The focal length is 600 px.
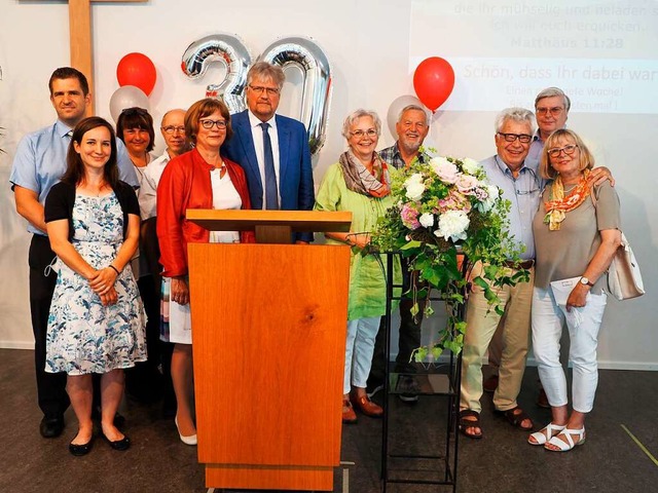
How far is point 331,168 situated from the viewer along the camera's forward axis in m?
3.11

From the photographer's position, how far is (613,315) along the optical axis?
14.1 feet

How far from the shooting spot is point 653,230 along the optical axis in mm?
4180

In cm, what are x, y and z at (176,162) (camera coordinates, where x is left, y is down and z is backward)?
(68, -37, -265)

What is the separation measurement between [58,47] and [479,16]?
2.92m

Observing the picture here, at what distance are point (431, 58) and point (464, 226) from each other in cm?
218

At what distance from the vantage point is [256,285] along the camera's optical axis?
6.41ft

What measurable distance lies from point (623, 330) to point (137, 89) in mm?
3743

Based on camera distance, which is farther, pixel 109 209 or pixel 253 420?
pixel 109 209

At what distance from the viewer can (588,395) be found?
2.96 m

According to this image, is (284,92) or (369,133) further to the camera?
(284,92)

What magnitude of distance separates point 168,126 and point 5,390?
1866 millimetres

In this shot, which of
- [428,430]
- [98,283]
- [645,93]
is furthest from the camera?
[645,93]

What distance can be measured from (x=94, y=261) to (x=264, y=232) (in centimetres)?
104

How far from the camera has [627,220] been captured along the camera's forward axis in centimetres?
418

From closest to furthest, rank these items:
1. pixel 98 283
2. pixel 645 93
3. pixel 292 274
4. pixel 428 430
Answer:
pixel 292 274 → pixel 98 283 → pixel 428 430 → pixel 645 93

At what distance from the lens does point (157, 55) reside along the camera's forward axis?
413cm

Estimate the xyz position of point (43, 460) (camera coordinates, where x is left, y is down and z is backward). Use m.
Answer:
(1.31, 0.98, -2.72)

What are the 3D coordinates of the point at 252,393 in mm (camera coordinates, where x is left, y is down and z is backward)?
(263, 506, -2041)

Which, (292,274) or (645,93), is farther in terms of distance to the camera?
(645,93)

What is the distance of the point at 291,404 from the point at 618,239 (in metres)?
1.77

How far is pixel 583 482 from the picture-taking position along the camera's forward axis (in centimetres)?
265

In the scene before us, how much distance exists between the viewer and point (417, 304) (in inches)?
92.0
